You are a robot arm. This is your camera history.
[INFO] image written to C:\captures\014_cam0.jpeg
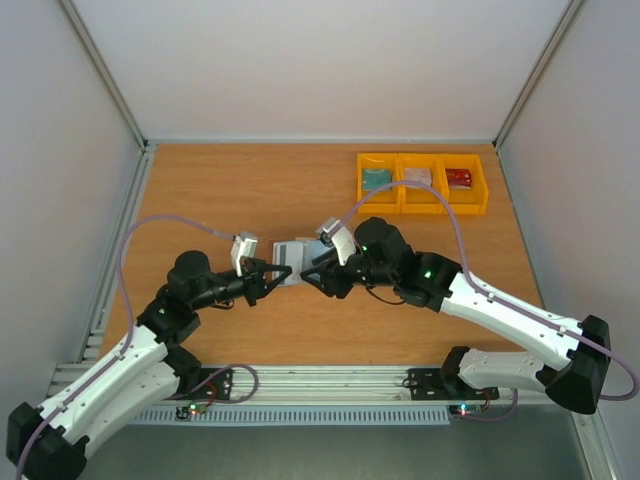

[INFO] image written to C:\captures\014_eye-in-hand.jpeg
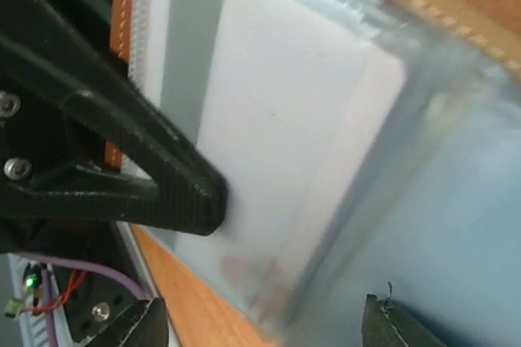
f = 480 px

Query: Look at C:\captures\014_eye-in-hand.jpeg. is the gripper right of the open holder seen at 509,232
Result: no
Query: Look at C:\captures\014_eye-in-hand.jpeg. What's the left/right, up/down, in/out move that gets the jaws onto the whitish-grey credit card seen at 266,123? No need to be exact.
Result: 0 centimeters right / 4 centimeters up / 1 centimeter forward
